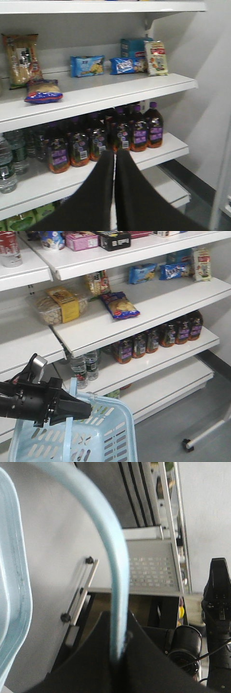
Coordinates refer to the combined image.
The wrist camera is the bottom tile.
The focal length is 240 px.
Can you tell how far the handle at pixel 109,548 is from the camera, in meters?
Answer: 0.08 m.
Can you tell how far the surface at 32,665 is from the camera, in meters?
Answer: 1.33 m.
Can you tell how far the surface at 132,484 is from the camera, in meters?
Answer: 0.93 m.
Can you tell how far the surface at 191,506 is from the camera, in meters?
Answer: 0.95 m.
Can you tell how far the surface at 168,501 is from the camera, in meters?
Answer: 0.94 m.
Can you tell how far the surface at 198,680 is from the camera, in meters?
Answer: 0.48 m.
